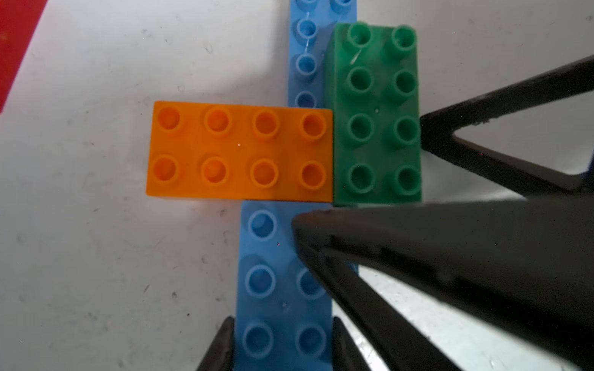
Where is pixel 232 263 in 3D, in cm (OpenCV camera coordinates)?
(-3.1, 3.4, 11.9)

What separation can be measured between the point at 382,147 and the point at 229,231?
0.076m

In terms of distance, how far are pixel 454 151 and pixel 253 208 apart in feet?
0.329

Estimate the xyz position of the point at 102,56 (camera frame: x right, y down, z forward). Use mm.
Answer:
(-98, -61, 122)

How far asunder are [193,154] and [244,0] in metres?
0.097

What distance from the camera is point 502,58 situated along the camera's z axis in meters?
0.148

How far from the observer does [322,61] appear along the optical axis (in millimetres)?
115

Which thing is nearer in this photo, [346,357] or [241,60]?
[346,357]

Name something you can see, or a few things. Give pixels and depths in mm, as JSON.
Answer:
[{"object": "orange studded brick", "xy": [239, 153], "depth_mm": 86}, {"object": "oblong blue studded plastic brick", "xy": [284, 296], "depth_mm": 83}, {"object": "dark green studded brick", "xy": [377, 111], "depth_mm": 94}]

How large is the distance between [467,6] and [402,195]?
0.130m

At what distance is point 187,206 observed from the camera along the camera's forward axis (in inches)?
4.69

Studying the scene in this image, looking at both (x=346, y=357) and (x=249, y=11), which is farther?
(x=249, y=11)

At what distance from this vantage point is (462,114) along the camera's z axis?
4.60 inches

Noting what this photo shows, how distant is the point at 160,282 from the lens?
0.114 meters

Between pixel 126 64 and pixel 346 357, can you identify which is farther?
pixel 126 64

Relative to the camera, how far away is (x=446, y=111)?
120 millimetres

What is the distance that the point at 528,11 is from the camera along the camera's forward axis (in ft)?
0.505

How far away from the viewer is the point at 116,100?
0.121m
